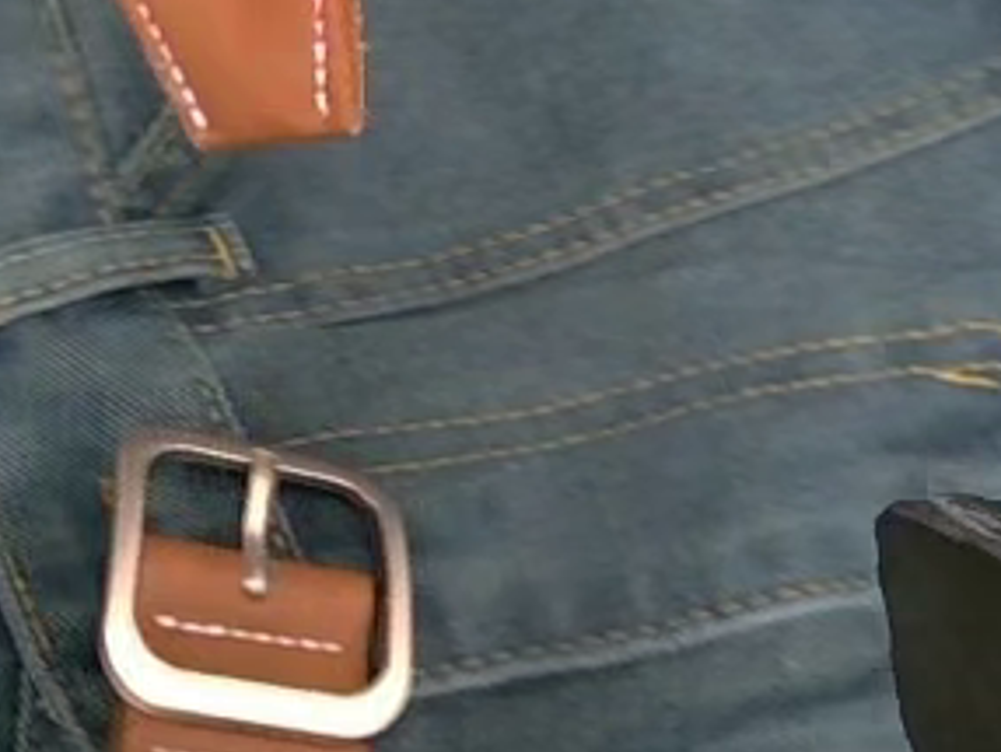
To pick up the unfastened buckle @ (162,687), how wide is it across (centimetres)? 3.5 centimetres
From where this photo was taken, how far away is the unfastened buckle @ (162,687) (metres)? 0.146 metres
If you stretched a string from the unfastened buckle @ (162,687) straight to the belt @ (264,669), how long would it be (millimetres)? 11 millimetres
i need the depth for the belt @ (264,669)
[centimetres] 15.1 centimetres
